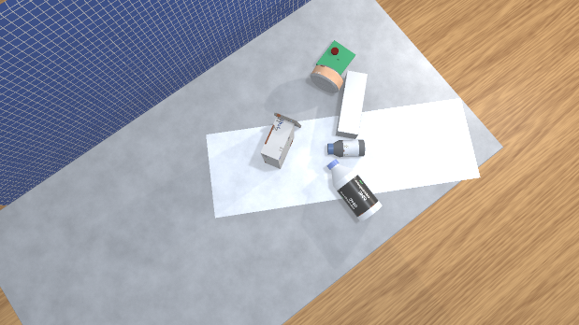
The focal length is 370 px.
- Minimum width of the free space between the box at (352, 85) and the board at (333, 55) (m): 0.013
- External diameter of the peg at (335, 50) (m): 0.021
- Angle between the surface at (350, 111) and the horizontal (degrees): 0
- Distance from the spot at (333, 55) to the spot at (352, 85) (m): 0.120
